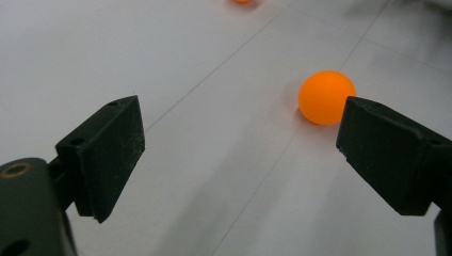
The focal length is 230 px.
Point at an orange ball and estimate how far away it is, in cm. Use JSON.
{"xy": [326, 88], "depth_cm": 15.9}
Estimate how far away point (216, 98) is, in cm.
19.6
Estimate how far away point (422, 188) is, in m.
0.06
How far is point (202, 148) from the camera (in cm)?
17.0
